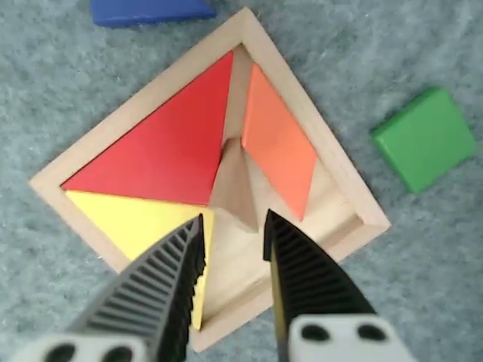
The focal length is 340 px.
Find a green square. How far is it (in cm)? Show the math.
Position in the image: (426, 136)
Edges: (404, 108), (448, 170)
Size in the image = √((448 - 404)² + (170 - 108)²) = 76 px
True size ≈ 3.5 cm
Distance = focal length × true size / size in the image = 340 × 3.5 / 76 = 15.7 cm
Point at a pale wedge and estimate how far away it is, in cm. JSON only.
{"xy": [232, 185], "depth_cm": 14.1}
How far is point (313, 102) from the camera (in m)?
0.155
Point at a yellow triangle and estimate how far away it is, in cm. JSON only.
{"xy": [136, 222], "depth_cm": 15.6}
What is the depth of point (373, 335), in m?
0.074
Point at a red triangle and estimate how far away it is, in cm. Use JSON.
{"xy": [167, 151], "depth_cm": 15.0}
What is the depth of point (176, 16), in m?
0.134
